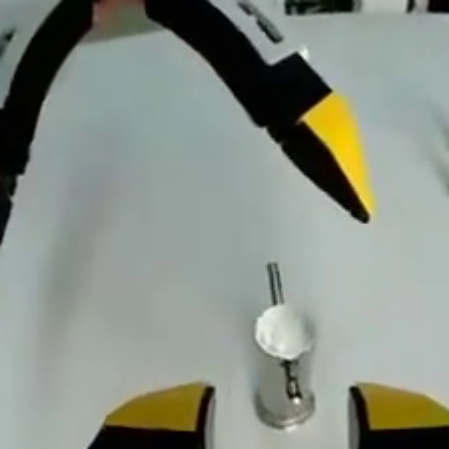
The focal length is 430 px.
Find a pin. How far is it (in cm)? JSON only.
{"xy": [284, 374], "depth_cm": 12.6}
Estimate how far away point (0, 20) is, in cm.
12.5
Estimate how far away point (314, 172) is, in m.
0.161
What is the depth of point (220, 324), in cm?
20.0
